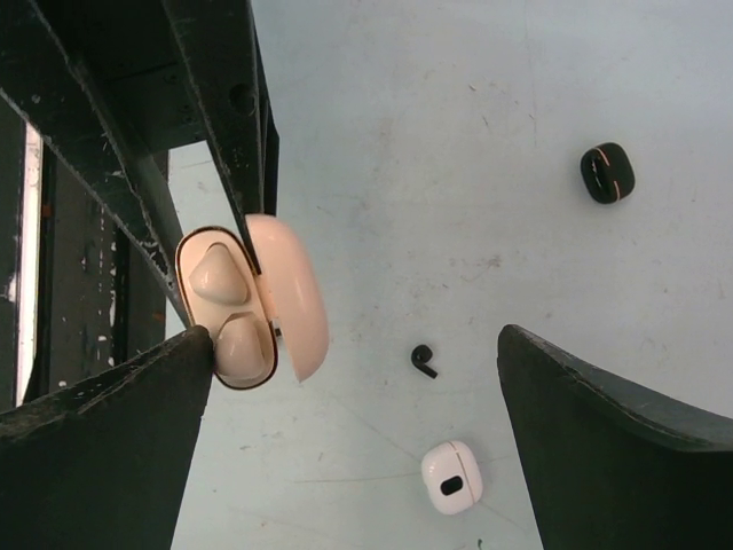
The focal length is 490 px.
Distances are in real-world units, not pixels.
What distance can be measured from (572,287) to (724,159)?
0.232 meters

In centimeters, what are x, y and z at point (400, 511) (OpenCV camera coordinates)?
(2.7, 19.0, 39.4)

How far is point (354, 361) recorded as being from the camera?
0.389 metres

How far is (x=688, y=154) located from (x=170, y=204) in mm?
516

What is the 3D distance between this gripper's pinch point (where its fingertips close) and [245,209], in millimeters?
52

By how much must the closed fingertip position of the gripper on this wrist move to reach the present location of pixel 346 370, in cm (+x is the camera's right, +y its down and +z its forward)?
(-1.2, 5.7, 23.8)

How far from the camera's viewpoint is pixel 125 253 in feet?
1.143

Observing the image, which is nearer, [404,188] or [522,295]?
[404,188]

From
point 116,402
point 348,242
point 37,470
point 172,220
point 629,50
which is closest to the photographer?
point 37,470

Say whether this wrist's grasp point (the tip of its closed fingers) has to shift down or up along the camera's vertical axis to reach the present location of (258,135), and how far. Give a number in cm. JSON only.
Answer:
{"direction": "up", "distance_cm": 6.0}

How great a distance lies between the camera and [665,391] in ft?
1.559

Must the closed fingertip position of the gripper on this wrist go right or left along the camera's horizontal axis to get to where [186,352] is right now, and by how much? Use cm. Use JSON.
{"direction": "left", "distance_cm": 4.2}

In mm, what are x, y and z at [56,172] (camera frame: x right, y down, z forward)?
(-215, -71, 334)

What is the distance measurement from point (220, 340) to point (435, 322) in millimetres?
282

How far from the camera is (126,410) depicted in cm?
9.2

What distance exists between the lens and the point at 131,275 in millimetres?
349

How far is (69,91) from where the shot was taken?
122 mm

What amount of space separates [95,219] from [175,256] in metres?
0.223

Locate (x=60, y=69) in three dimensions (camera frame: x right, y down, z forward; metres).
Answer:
(-0.075, -0.050, 0.117)

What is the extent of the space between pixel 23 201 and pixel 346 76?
25.3cm

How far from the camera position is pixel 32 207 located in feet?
1.073

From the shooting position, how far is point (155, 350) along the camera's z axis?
0.394 feet

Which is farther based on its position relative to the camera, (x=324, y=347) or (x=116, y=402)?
(x=324, y=347)

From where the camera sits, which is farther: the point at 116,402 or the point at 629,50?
the point at 629,50

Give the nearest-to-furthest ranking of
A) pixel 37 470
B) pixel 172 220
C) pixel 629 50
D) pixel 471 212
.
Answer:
pixel 37 470
pixel 172 220
pixel 471 212
pixel 629 50

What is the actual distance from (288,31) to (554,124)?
24.9 cm

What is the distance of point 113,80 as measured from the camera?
0.482ft
